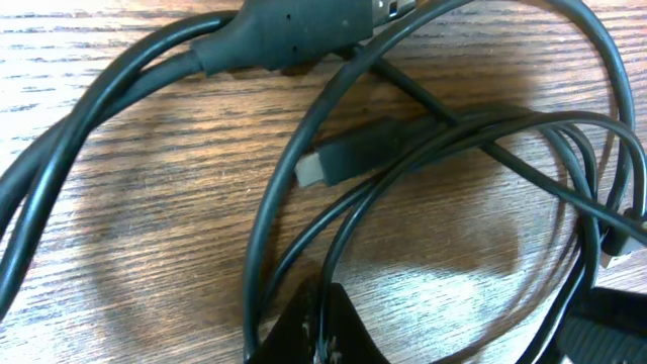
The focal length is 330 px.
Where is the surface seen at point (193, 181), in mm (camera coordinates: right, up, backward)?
(-31, 0, -78)

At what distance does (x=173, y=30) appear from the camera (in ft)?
0.204

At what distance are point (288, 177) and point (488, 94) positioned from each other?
2.70 inches

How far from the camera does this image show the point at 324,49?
0.069 metres

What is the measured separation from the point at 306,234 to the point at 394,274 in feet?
0.125

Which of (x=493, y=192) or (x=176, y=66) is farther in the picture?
(x=493, y=192)

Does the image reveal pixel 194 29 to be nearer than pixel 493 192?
Yes

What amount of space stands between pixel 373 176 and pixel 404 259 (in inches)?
1.35

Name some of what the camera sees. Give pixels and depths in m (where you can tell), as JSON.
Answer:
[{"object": "small plug", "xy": [334, 163], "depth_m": 0.080}, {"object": "thicker black cable", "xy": [284, 29]}]

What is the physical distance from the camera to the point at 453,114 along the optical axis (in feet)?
0.299

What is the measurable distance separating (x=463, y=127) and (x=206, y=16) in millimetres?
70

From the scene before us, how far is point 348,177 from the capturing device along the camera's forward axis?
0.083 meters

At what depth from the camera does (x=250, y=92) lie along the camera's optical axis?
0.253 ft

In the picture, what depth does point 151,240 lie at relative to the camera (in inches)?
3.08

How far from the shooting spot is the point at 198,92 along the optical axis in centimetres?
7.3

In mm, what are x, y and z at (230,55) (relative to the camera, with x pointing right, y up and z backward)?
(-18, 25, -64)

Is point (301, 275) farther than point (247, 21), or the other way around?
point (301, 275)

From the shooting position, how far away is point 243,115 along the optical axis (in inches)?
3.07
